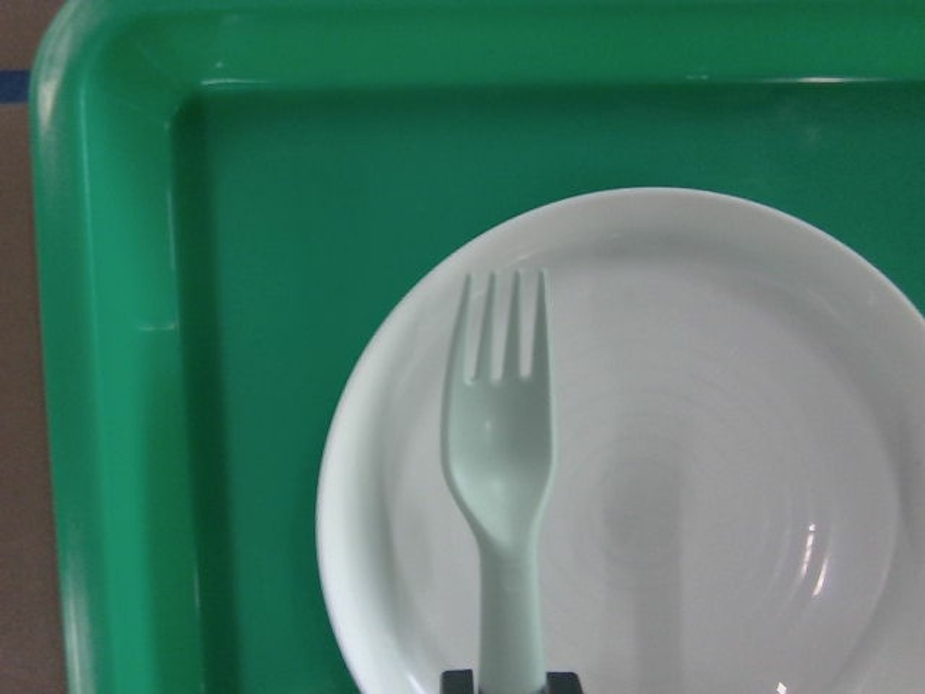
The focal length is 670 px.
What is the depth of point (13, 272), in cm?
20.7
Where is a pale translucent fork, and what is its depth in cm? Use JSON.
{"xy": [499, 437], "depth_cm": 16.7}
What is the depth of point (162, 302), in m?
0.19
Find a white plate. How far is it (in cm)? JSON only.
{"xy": [733, 527], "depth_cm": 20.0}
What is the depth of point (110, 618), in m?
0.17
